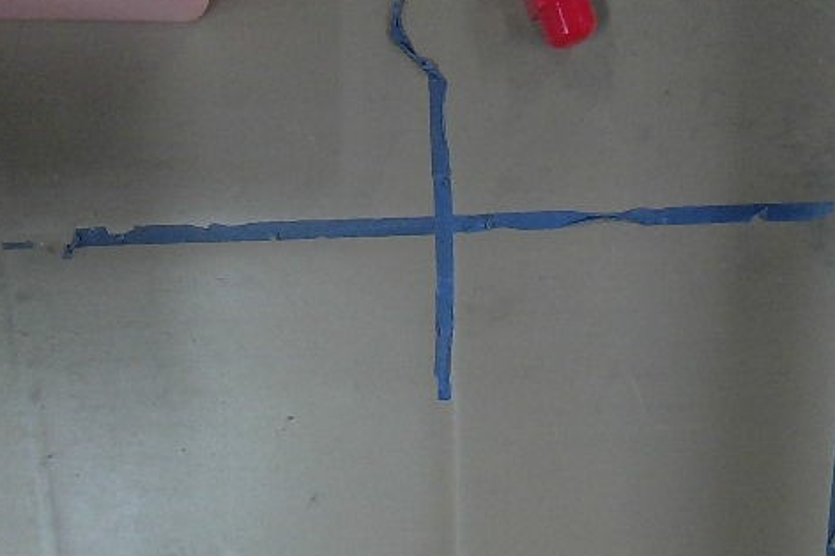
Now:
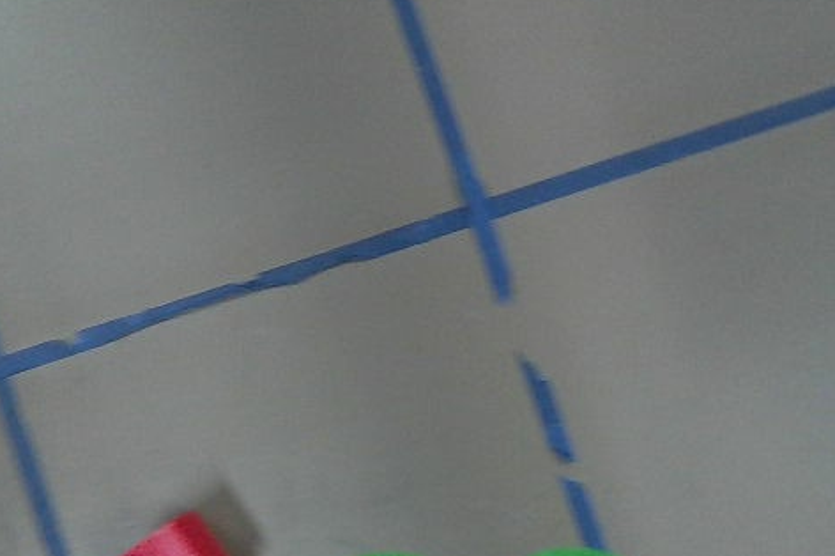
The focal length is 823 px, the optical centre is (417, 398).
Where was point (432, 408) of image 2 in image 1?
out of view
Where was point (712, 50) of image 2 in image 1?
out of view
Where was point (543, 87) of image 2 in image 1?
out of view
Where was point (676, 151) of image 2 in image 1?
out of view
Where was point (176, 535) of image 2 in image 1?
out of view
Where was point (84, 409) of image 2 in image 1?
out of view
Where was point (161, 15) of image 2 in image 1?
out of view
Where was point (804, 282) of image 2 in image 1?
out of view
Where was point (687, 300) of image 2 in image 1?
out of view
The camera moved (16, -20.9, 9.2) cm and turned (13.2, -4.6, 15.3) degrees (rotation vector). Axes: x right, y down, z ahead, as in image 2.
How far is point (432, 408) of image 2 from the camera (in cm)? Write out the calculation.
Match in image 1: out of view, so can't triangulate
Depth by eye: about 37.4 cm
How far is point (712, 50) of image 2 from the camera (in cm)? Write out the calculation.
Match in image 1: out of view, so can't triangulate
Depth by eye: about 36.8 cm
